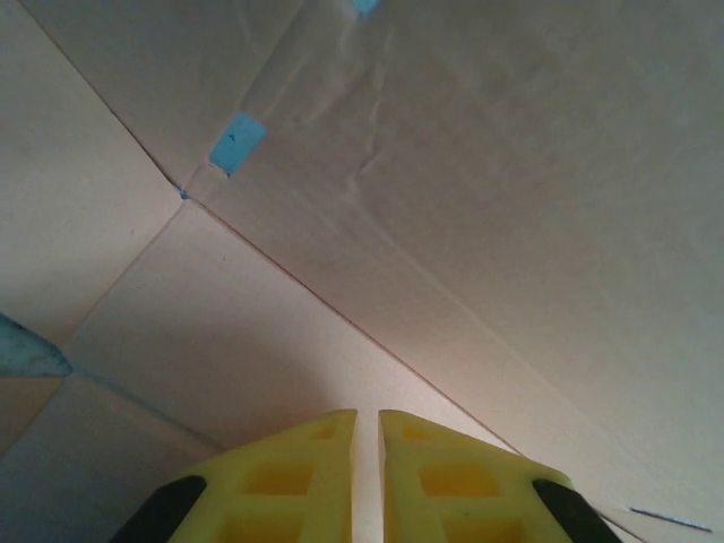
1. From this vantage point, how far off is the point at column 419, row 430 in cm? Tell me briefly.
The point at column 419, row 430 sits about 8.0 centimetres away.
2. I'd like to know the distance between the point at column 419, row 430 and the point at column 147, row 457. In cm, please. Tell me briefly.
Looks like 4.8 centimetres.
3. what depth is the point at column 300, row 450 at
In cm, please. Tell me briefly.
Close to 7.1 centimetres.
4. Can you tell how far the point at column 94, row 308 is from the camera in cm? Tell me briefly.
Around 7.1 centimetres.
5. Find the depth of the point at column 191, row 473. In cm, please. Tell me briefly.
6.4 centimetres or so.
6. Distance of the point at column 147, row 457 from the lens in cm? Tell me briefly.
I'd say 7.6 centimetres.
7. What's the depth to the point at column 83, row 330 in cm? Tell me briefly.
I'd estimate 6.9 centimetres.
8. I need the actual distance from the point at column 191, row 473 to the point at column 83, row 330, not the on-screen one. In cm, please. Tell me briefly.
Looks like 2.8 centimetres.
